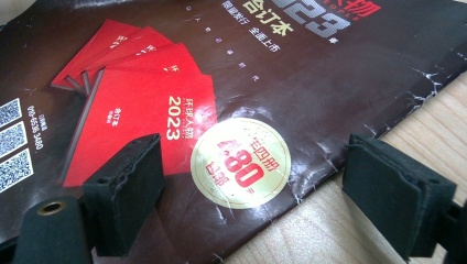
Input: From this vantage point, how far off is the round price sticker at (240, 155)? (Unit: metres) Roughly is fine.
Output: Approximately 0.11 metres.
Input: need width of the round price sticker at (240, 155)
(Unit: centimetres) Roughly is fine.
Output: Around 4 centimetres, I'd say.
